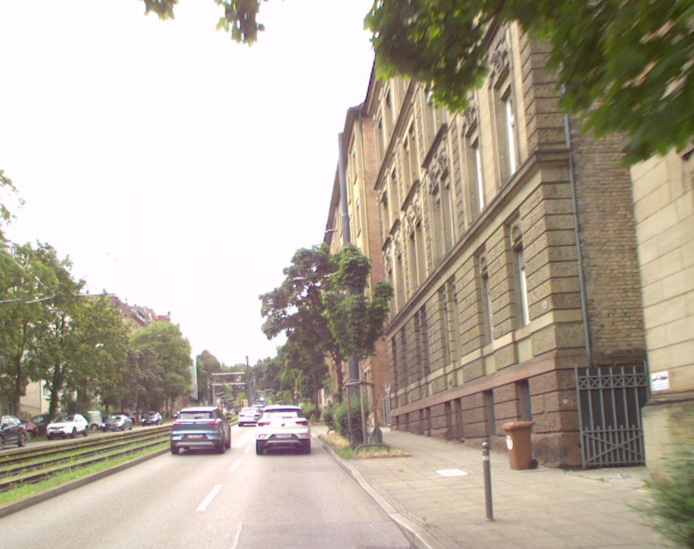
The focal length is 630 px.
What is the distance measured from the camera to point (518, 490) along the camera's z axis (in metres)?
9.60

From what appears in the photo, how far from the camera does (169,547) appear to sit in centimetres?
639

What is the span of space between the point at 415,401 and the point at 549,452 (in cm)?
1272

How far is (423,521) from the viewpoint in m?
7.35

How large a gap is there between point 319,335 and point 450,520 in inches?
784

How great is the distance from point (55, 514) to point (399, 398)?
21.9 metres

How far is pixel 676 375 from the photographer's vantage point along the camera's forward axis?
8889mm

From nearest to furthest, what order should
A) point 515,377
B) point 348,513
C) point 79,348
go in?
point 348,513 < point 515,377 < point 79,348

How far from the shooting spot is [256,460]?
1713cm

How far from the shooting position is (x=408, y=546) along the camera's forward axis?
6748 mm

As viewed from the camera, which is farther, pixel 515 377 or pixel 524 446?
pixel 515 377

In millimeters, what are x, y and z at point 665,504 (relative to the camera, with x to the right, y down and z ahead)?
(1584, 1146, 3206)

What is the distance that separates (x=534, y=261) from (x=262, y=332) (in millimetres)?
14399

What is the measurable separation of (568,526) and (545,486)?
3.39 meters

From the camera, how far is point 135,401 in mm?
65800

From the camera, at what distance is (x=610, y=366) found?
12.3 meters

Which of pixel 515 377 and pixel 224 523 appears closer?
pixel 224 523

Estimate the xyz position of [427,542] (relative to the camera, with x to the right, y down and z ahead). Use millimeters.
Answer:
(820, 2678, 6177)

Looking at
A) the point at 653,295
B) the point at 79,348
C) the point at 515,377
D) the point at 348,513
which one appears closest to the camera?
the point at 348,513

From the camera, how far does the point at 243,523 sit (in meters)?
7.77

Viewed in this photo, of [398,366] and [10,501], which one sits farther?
[398,366]

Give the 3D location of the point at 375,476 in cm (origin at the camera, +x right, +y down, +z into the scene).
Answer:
(55, 392, 1211)

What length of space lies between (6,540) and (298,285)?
19.5 meters
